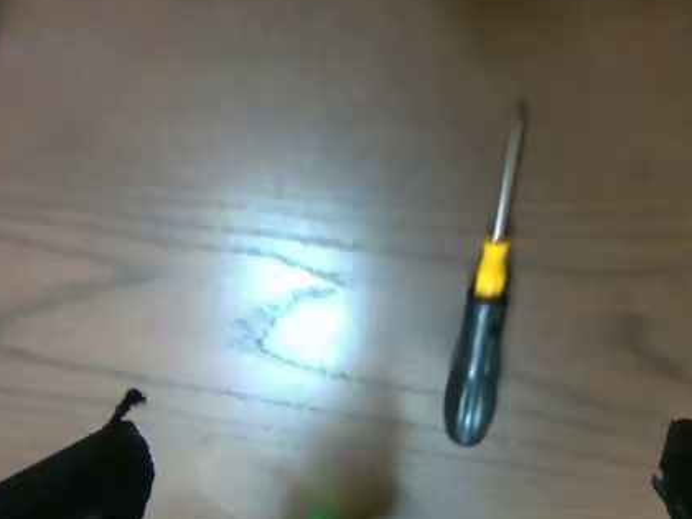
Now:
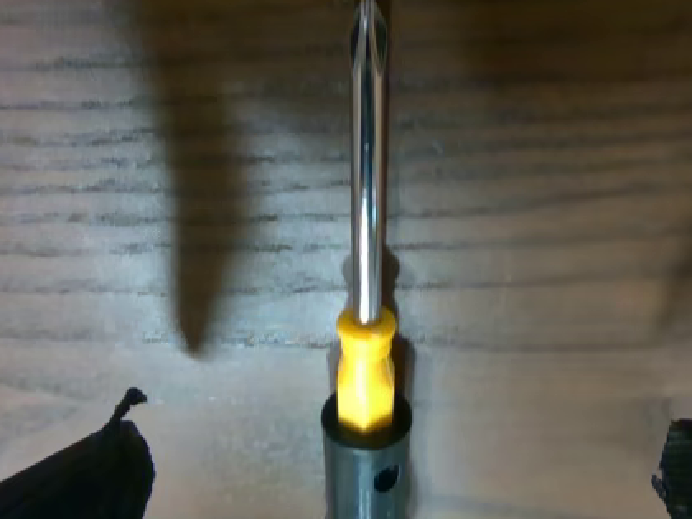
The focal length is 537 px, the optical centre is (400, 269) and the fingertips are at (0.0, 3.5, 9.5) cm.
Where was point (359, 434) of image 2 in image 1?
[485, 297]
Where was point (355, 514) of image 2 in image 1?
[475, 345]
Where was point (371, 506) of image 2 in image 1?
[482, 340]
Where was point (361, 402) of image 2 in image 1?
[488, 281]
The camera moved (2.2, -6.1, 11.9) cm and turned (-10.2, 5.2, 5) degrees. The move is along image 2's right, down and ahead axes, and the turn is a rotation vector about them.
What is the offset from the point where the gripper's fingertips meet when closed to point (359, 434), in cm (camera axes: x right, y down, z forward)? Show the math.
Same point in image 1: (485, 297)
Lens distortion: small
Without the rotation = (485, 297) rotated by (10.2, -5.2, -5) degrees = (434, 196)
Shift in y = 196 - 434 = -238 px
Pixels from centre = 196 - 269 = -73 px
Depth = (focal length × move down - pixels from centre × move ahead) / shift = (537 × (-6.1) - (-73) × 11.9) / (-238) = (-3275.7 - (-868.7)) / (-238) = -2407 / (-238) = 10.1 cm
Right of the camera = (x - centre x) × depth / focal length = (359 - 400) × 10.1 / 537 = -0.8 cm
Down from the camera = (y - centre y) × depth / focal length = (434 - 269) × 10.1 / 537 = 3.1 cm
From the fingertips = (right, down, depth) - fingertips = (-0.8, 3.1, 10.1) - (0.0, 3.5, 9.5) = (-0.8, -0.4, 0.6) cm
Between the fingers? maybe
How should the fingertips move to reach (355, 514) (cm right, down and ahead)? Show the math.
Same point in image 1: (475, 345)
Lens distortion: small
Without the rotation = (475, 345) rotated by (10.2, -5.2, -5) degrees = (427, 244)
Shift in y = 244 - 514 = -270 px
Pixels from centre = 244 - 269 = -25 px
Depth = (focal length × move down - pixels from centre × move ahead) / shift = (537 × (-6.1) - (-25) × 11.9) / (-270) = (-3275.7 - (-297.5)) / (-270) = -2978.2 / (-270) = 11.0 cm
Right of the camera = (x - centre x) × depth / focal length = (355 - 400) × 11.0 / 537 = -0.9 cm
Down from the camera = (y - centre y) × depth / focal length = (514 - 269) × 11.0 / 537 = 5.0 cm
From the fingertips = (right, down, depth) - fingertips = (-0.9, 5.0, 11.0) - (0.0, 3.5, 9.5) = (-0.9, 1.5, 1.5) cm
Between the fingers? no
